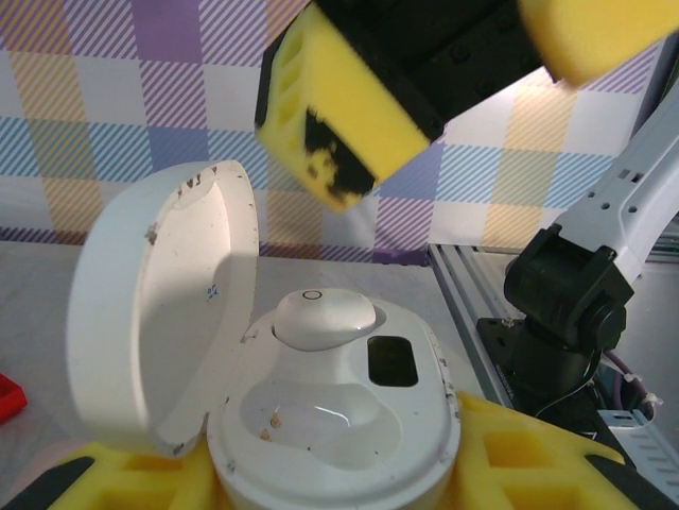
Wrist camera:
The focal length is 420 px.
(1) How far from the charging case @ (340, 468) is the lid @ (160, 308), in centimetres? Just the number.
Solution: 3.4
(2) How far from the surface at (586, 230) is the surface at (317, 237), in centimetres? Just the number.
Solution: 42.2
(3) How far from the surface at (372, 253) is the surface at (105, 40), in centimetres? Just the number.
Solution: 49.0
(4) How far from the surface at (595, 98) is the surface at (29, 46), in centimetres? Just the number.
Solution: 78.9
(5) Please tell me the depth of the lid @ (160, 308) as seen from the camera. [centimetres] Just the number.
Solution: 6.2
